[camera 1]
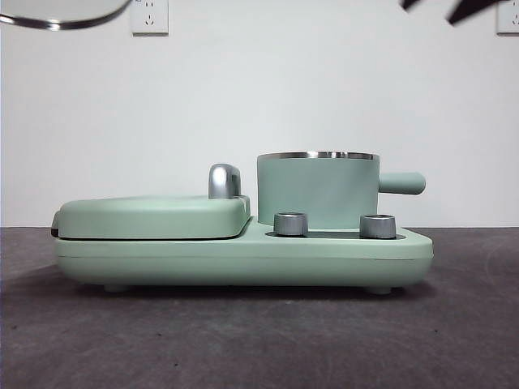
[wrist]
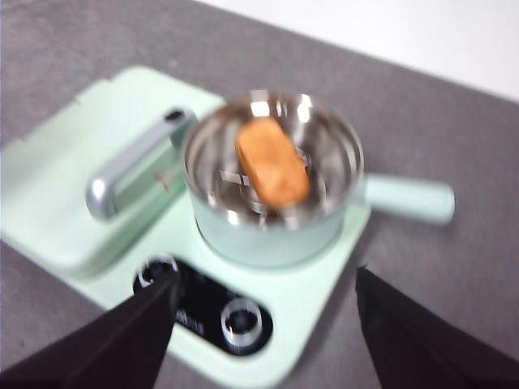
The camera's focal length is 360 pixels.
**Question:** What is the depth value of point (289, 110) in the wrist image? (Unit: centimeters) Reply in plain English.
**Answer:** Somewhere near 35.8 cm.

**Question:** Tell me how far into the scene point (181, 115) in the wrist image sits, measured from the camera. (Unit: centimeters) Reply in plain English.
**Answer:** The depth is 36.4 cm.

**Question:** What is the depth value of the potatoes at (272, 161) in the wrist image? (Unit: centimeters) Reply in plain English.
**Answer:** The camera is 32.0 cm from the potatoes at (272, 161) in the wrist image.

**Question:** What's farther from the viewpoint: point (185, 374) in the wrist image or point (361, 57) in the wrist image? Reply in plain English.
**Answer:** It would be point (361, 57) in the wrist image.

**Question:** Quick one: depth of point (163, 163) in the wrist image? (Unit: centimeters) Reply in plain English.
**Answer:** Around 36.8 cm.

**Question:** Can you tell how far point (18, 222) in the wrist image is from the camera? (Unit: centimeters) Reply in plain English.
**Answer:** Point (18, 222) in the wrist image sits about 32.8 cm away.

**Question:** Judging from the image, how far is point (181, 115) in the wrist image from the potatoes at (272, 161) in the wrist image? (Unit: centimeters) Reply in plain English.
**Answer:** Just about 11.1 cm.

